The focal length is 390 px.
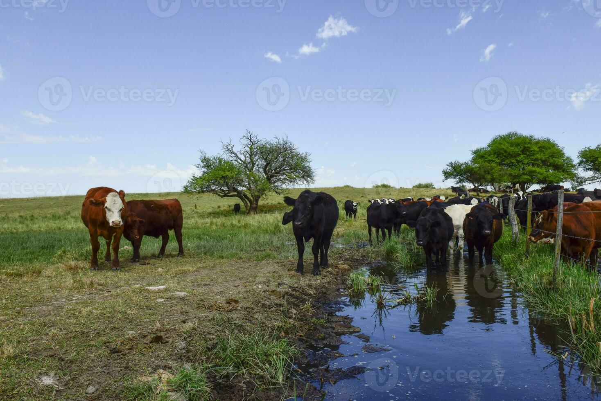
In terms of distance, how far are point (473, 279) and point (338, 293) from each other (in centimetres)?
345

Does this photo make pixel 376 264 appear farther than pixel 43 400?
Yes

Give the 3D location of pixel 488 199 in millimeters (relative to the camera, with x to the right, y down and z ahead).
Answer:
(12405, -41, 25828)

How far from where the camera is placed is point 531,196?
1016 cm

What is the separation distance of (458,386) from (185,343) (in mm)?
3143

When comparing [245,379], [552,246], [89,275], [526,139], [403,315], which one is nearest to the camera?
[245,379]

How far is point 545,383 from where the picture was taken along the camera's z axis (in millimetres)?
4289

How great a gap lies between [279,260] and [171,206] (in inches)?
153

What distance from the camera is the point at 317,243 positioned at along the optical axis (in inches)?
378

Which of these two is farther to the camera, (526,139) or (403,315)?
(526,139)

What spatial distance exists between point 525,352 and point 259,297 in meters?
4.08

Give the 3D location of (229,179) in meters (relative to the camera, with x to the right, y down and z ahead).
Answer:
(-7.14, -2.07, 39.06)

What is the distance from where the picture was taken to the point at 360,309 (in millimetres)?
7148

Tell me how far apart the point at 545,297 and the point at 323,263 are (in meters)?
5.07

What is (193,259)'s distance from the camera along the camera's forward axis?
446 inches

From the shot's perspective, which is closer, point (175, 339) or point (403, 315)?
point (175, 339)

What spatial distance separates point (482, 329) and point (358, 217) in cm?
2218

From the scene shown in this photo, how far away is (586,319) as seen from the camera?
550 cm

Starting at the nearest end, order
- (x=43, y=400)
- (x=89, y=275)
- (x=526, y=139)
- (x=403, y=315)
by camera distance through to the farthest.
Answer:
(x=43, y=400) → (x=403, y=315) → (x=89, y=275) → (x=526, y=139)

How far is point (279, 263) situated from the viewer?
10594mm

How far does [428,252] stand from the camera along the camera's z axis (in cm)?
995

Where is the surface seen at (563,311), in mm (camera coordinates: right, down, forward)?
(4058, 1718, 6039)

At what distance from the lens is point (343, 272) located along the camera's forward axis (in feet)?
33.4
